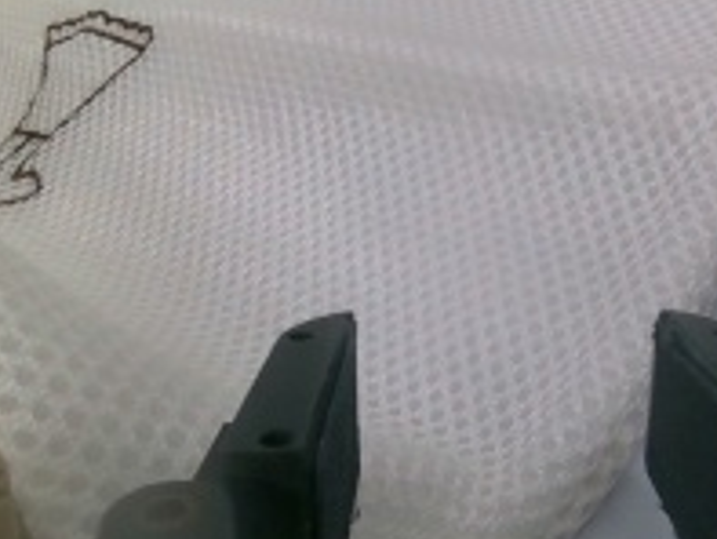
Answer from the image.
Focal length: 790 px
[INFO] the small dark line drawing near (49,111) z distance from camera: 0.257 metres
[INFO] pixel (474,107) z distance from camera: 0.189 metres
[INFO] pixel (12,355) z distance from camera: 0.101 metres
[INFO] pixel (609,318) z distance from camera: 0.133 metres
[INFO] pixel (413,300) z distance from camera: 0.162 metres
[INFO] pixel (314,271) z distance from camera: 0.177 metres
